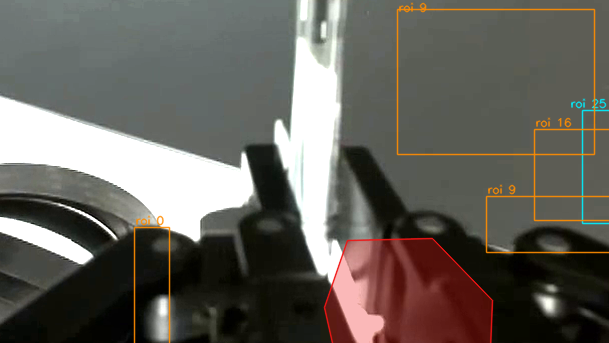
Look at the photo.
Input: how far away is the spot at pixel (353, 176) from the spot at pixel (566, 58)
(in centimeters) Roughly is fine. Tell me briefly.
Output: Just about 30 cm.
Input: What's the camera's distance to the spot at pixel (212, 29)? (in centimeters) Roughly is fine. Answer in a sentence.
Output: I'd estimate 39 cm.
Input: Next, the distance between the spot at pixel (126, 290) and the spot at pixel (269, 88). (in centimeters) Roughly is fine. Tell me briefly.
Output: Looks like 33 cm.
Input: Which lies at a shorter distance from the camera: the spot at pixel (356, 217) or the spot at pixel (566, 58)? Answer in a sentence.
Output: Pretty sure it's the spot at pixel (356, 217).
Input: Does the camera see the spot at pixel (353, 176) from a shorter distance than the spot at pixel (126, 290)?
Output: nope
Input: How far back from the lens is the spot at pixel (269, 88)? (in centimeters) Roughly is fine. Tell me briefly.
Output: About 43 cm.
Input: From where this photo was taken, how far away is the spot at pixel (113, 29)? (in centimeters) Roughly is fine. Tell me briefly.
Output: Somewhere near 38 cm.
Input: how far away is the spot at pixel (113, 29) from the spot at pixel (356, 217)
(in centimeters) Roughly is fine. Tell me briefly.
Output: 27 cm or so.
